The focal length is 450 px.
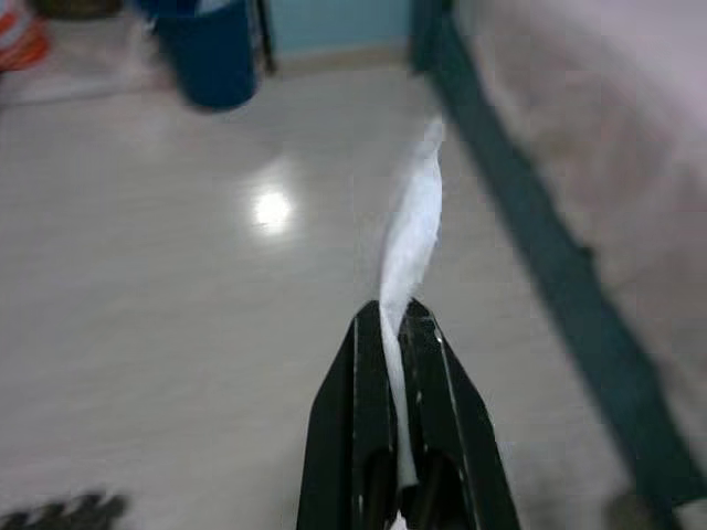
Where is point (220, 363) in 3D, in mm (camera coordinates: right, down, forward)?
(-259, 190, 859)

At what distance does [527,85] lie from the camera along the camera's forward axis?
856mm

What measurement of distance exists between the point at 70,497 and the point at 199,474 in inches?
8.39

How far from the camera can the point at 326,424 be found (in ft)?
0.236

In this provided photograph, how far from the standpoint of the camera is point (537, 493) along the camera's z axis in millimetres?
798

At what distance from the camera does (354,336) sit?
3.44 inches

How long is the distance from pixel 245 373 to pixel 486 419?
82.9 centimetres

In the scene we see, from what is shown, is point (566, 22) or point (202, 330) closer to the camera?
point (566, 22)

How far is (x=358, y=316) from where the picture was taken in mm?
89

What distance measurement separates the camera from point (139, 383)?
0.847 m

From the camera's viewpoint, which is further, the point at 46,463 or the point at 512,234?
the point at 512,234

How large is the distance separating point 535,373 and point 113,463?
79.0 cm

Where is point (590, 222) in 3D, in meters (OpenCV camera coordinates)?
(0.392, -0.071, 0.742)

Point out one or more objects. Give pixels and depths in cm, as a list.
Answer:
- white tissue [412,237]: 8.9 cm

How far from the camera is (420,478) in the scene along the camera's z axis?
0.066 meters

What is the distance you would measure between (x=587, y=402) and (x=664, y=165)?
1.554ft

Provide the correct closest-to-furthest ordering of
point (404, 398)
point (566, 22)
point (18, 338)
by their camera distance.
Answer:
point (404, 398) → point (566, 22) → point (18, 338)

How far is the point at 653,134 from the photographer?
60.4 cm
